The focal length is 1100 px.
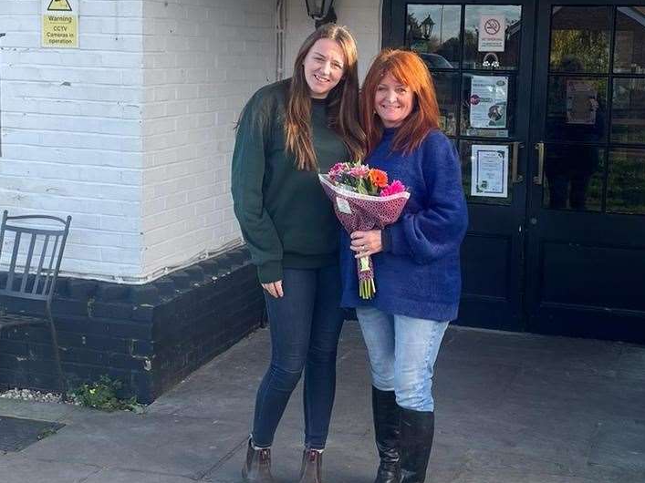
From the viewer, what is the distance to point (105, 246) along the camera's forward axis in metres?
5.68

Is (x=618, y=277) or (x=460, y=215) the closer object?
(x=460, y=215)

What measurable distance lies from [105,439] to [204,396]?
74cm

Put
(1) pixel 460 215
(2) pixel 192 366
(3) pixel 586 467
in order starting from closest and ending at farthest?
(1) pixel 460 215, (3) pixel 586 467, (2) pixel 192 366

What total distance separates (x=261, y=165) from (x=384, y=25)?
308cm

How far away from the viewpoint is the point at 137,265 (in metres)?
5.64

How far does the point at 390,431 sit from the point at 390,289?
0.66 metres

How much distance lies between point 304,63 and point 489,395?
7.99 feet

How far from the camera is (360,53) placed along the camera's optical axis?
23.4ft

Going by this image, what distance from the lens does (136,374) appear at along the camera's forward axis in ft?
18.7

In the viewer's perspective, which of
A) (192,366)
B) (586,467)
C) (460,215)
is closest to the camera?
(460,215)

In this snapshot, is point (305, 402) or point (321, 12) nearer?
point (305, 402)

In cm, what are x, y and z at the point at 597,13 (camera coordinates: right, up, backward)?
(165, 138, -667)

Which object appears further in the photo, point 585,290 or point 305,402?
point 585,290

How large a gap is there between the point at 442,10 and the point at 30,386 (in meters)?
3.39

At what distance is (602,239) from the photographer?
681 cm

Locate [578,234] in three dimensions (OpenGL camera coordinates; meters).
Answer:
(1.59, 0.04, -6.86)

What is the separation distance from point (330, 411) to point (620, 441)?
162 centimetres

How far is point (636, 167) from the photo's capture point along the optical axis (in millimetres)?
6727

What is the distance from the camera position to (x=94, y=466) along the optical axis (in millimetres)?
4904

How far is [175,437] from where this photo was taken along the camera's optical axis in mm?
5254

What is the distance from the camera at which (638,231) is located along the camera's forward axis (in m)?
6.74

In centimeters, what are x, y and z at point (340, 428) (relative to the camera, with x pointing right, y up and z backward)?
(9, -91, -537)
